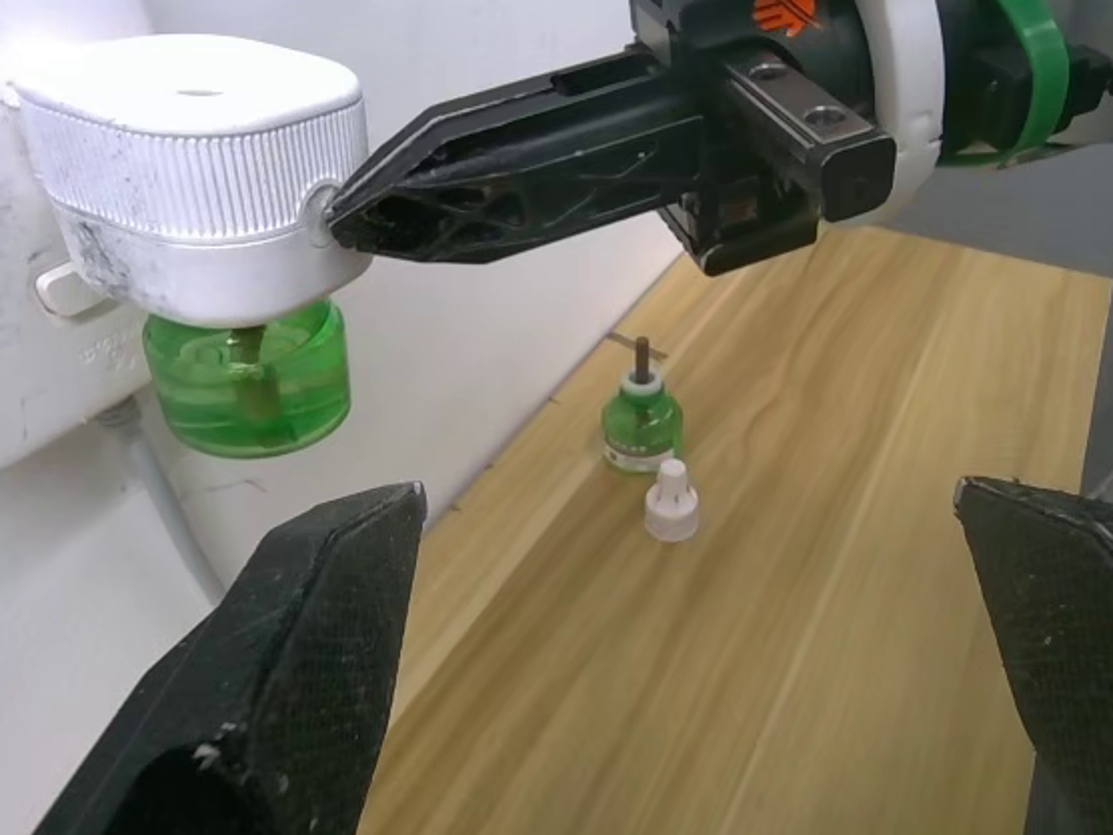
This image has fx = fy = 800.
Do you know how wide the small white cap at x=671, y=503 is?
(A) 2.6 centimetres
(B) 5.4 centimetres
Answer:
A
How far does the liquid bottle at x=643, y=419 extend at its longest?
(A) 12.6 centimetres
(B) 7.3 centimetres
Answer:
B
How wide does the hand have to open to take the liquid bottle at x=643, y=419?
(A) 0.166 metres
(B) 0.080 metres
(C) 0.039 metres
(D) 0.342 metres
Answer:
C
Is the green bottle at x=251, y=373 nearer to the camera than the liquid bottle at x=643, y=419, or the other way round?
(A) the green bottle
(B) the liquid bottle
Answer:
A
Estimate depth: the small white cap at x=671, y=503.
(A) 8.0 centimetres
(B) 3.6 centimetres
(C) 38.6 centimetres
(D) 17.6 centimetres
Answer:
C
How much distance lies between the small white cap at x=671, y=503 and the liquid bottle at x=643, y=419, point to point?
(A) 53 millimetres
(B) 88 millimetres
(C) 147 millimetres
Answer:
A
